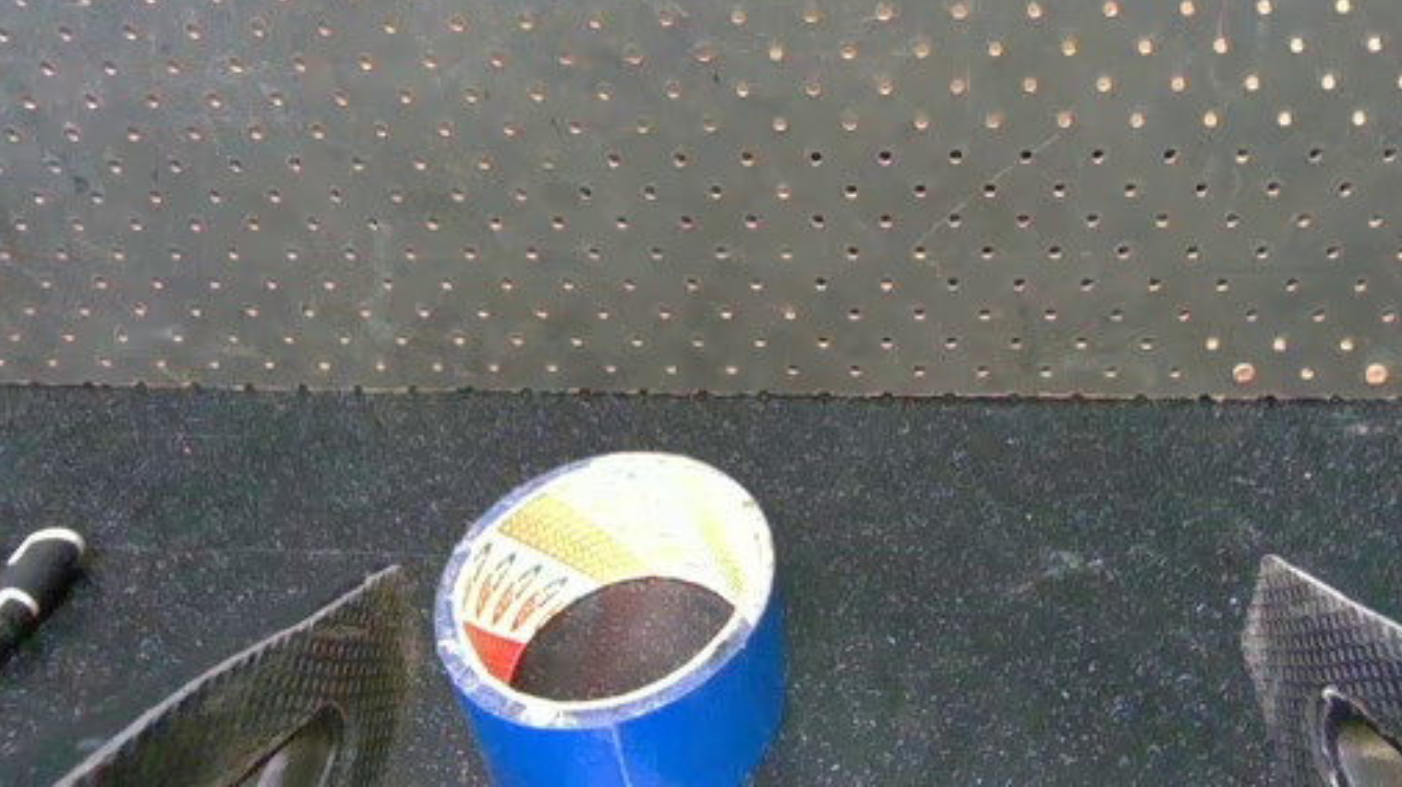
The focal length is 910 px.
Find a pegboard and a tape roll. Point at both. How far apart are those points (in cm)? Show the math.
Pegboard: pixel (1154, 92), depth ≈ 31.7 cm
Tape roll: pixel (605, 594), depth ≈ 29.5 cm
Offset in the image plane ≈ 25.1 cm
Depth offset = 31.7 − 29.5 = 2.2 cm
Total distance = √(offset in the image plane² + depth offset²) = √(25.1² + 2.2²) = 25.2 cm
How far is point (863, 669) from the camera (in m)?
0.268
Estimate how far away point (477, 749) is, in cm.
25.0
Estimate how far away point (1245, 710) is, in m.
0.250
